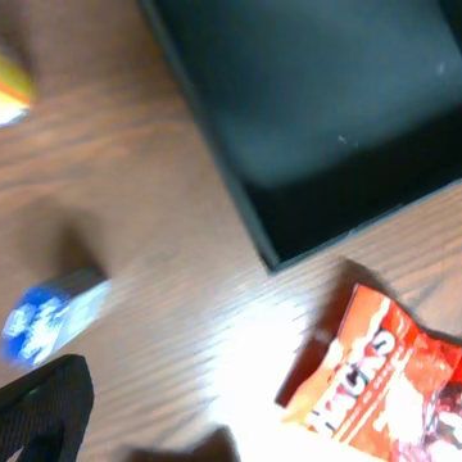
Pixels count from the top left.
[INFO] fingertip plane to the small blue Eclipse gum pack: 9.8 cm.
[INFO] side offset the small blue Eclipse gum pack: Left by 11.0 cm.
